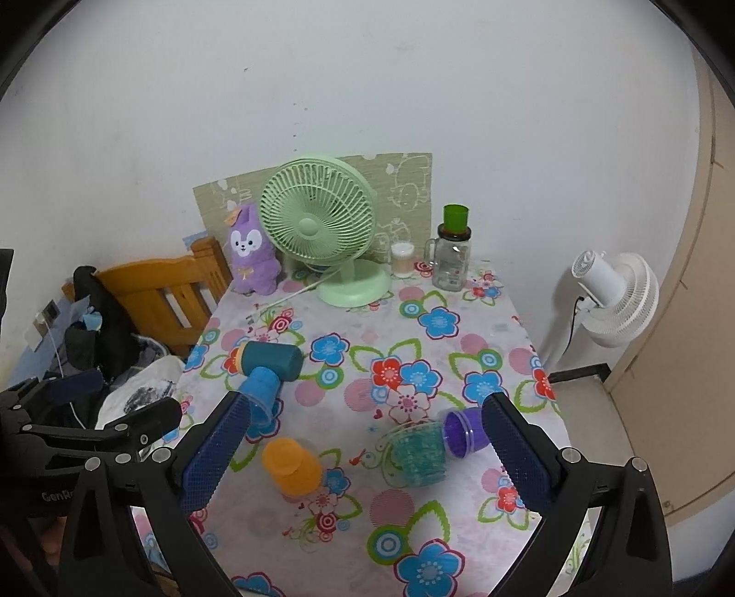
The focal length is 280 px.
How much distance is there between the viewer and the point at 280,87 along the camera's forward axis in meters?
0.444

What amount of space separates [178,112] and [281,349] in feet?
2.091

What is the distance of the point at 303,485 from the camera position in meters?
0.303

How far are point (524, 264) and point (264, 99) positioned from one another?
0.811 metres

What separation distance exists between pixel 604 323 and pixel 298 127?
912mm

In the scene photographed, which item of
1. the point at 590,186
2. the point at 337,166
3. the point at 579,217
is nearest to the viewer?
the point at 337,166

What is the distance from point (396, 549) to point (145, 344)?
1114 millimetres

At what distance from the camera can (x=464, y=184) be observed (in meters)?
0.595

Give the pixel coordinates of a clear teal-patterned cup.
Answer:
[419, 453]

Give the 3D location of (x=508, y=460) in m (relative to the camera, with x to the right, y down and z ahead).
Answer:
(0.053, 0.054, 0.085)

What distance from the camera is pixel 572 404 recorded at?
1069 mm

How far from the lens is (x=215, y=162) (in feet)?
1.807

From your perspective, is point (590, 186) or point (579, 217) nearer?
point (590, 186)

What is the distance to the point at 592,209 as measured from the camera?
0.590 metres

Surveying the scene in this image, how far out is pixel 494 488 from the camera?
302mm

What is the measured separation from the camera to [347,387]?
0.460 meters

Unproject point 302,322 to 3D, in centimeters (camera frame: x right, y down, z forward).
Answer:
(-13.4, 1.7, 59.4)

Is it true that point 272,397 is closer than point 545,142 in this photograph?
Yes
